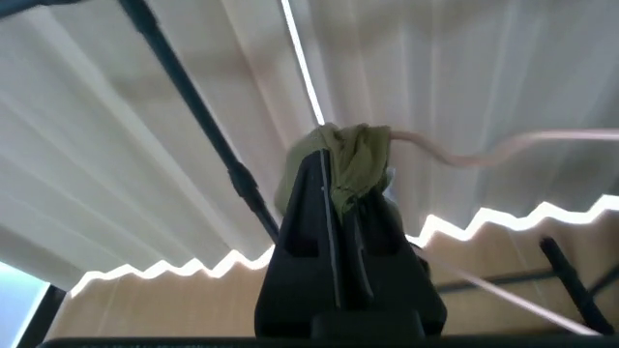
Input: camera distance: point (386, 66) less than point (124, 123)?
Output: yes
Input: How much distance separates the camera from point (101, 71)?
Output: 657 millimeters
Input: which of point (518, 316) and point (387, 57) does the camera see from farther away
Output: point (518, 316)
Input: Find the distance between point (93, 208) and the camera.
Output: 1035 millimeters
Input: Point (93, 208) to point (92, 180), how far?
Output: 159 millimeters
